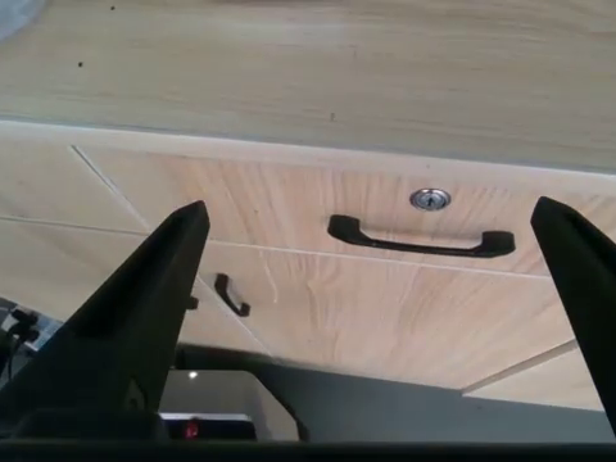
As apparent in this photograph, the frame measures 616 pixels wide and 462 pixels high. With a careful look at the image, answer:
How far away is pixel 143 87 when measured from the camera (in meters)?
0.267

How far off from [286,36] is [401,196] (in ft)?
0.431

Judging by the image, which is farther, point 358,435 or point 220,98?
point 358,435

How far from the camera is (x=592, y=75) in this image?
0.859 feet

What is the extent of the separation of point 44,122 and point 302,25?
17.2 cm

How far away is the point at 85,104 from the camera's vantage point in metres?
0.263

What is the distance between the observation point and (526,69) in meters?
0.264

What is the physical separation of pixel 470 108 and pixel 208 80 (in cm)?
16.4

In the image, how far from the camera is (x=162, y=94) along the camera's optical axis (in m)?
0.264

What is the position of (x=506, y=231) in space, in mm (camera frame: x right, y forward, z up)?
(146, 297, -1)

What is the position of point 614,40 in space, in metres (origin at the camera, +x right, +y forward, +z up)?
(0.215, 0.275, 0.134)

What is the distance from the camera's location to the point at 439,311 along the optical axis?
511 mm

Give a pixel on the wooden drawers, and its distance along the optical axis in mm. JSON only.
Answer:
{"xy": [420, 295], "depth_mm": 463}

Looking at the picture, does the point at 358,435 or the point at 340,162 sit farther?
the point at 358,435

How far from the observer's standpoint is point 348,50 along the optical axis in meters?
0.274

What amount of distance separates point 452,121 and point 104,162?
0.220 metres

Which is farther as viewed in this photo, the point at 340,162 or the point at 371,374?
the point at 371,374

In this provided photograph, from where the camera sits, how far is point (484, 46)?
0.896 feet
